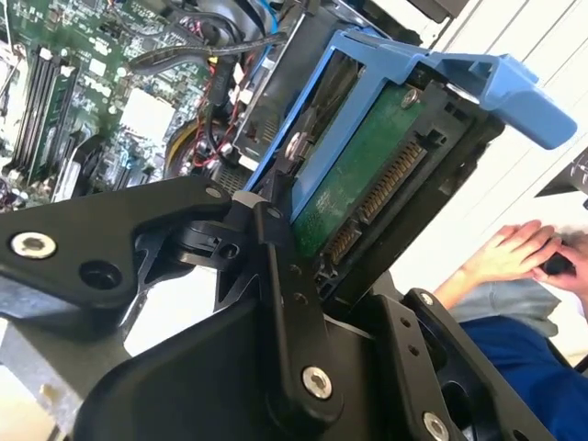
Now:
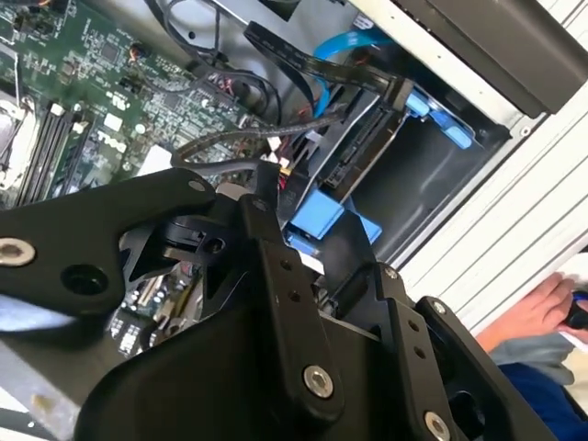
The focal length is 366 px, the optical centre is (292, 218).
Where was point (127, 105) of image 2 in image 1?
[108, 50]
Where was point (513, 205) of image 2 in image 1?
hidden
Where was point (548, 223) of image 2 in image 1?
[508, 160]
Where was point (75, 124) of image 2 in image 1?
[63, 67]
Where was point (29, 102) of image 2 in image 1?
[21, 49]
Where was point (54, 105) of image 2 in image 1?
[43, 49]
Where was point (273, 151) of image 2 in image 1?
[237, 84]
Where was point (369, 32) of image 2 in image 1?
out of view
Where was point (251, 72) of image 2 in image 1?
[217, 13]
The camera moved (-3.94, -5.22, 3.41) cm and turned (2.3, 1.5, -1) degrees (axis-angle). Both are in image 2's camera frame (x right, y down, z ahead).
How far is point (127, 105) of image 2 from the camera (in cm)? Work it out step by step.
Match in image 1: (108, 50)
Lens distortion: small
Corrected for the turn = (108, 50) rotated by (-2.3, -1.5, 1) degrees = (102, 62)
Shift in y = 62 - 105 = -43 px
Pixels from centre = 62 - 218 = -156 px
Depth = (focal length · move down - pixels from centre · move ahead) / shift = (366 · (-5.22) - (-156) · 3.41) / (-43) = (-1910.52 - (-531.96)) / (-43) = -1378.56 / (-43) = 32.1 cm
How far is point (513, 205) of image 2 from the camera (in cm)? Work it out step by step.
Match in image 1: hidden, so can't triangulate
Depth ≈ 38.6 cm
